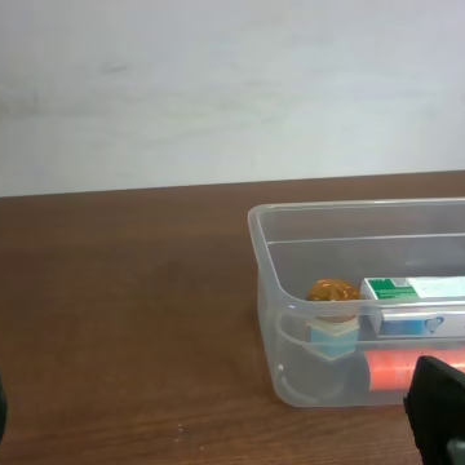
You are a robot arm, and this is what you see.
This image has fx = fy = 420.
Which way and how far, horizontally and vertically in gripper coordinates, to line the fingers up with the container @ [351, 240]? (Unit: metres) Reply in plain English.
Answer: Go 0.121 m to the right and 0.092 m down.
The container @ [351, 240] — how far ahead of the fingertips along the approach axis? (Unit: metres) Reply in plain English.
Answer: I'd say 0.249 m.
